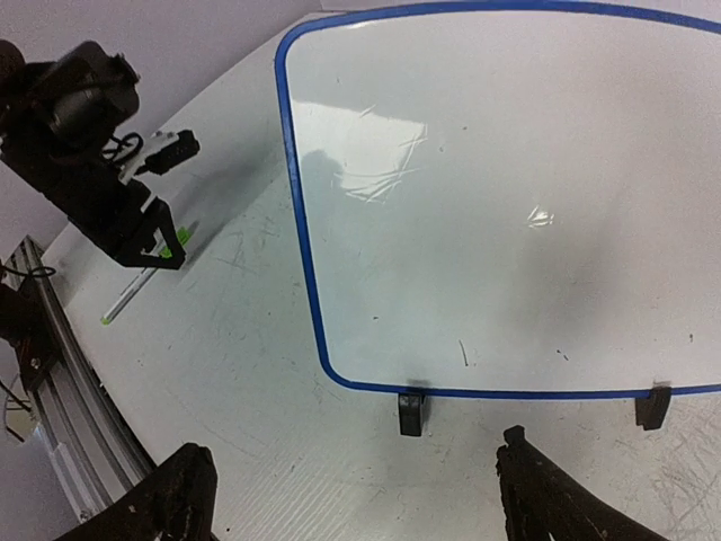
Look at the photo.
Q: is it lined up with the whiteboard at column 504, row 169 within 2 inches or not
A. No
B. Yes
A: A
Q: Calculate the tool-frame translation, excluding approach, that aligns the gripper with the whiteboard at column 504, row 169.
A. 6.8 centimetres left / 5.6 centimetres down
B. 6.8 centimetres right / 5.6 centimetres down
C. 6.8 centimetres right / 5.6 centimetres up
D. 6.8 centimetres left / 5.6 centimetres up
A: C
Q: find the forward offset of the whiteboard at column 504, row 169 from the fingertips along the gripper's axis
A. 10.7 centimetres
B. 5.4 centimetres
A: A
